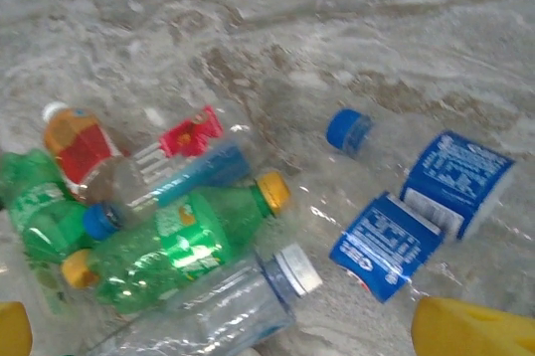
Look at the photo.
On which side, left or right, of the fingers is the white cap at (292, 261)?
right

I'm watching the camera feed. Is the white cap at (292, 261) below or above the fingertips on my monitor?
above

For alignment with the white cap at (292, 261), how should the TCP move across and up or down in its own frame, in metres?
right by 0.047 m / down by 0.084 m

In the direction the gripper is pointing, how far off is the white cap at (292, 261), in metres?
0.130 m

